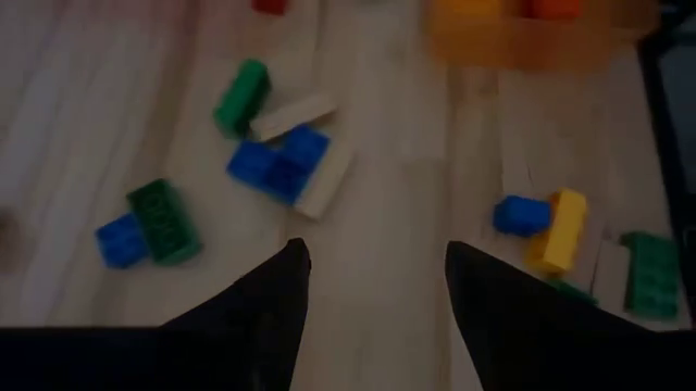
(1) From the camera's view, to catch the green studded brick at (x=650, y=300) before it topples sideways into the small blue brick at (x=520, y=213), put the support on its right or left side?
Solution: Left.
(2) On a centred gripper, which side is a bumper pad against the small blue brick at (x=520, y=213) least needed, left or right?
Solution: Left.
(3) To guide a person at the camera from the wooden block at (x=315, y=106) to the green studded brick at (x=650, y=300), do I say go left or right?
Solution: Right.
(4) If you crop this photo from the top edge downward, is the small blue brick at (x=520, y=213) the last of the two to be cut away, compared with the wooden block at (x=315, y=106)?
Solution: Yes.
